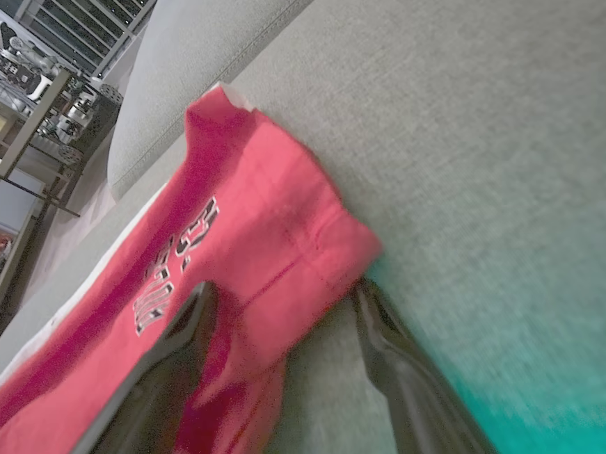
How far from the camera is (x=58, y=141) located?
7.349 ft

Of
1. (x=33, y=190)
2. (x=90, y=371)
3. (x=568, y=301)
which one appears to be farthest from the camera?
(x=33, y=190)

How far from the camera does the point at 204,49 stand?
1.455 feet

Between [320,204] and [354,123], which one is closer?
[320,204]

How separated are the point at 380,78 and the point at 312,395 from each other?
0.121 metres

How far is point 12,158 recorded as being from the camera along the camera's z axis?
156.7 cm

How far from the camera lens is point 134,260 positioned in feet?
0.474

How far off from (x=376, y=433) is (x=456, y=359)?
0.086 feet

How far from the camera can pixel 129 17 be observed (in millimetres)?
2773

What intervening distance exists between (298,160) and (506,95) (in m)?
0.063

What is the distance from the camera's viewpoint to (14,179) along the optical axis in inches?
81.25

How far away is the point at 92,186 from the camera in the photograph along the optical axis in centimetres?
195.1

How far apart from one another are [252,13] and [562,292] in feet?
1.473

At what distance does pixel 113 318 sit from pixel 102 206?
1.773 metres

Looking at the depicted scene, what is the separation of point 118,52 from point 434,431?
365.3 centimetres

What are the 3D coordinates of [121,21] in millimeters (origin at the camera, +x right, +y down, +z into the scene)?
(-1520, -1727, 2778)

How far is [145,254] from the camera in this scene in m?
0.145

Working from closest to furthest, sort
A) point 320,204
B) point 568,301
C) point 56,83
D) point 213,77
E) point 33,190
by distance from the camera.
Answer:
point 568,301 → point 320,204 → point 213,77 → point 56,83 → point 33,190

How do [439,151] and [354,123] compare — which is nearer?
[439,151]

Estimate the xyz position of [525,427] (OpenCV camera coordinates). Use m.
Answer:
(0.044, 0.040, 0.069)

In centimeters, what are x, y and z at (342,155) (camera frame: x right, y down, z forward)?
(1.5, -2.8, 13.6)

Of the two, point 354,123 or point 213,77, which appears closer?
point 354,123

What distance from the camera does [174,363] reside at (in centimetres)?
7.5
